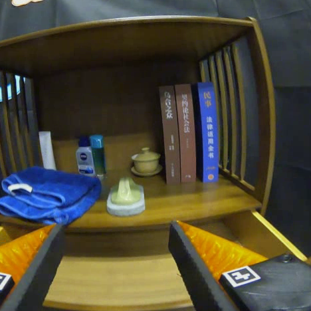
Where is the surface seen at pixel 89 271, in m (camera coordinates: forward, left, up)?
(0.363, 0.118, -0.268)

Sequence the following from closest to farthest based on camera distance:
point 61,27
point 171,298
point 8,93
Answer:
point 61,27, point 171,298, point 8,93

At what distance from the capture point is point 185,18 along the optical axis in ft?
0.908

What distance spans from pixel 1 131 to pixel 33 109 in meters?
0.184

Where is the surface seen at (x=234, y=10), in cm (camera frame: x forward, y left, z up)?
(88.6, -49.5, 88.8)

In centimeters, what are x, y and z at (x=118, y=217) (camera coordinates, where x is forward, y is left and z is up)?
(39.0, 6.5, -13.5)

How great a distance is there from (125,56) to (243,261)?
53.8 cm

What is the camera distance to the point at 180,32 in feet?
1.104

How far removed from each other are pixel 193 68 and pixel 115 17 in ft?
1.961

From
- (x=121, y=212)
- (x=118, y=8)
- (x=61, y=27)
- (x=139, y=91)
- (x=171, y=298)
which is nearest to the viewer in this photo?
(x=61, y=27)

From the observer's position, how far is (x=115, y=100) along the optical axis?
642mm

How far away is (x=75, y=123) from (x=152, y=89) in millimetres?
275

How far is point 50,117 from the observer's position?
2.086 feet

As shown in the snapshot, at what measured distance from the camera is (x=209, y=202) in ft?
1.386

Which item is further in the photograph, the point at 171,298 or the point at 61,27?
the point at 171,298

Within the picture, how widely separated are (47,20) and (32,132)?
2.441 feet

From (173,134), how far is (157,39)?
246mm

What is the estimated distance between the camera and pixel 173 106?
0.494m

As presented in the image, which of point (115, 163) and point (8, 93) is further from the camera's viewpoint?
point (115, 163)

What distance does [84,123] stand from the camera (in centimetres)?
65.2

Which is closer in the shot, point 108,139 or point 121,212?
point 121,212

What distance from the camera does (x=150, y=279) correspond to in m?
0.347

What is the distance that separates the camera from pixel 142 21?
275mm
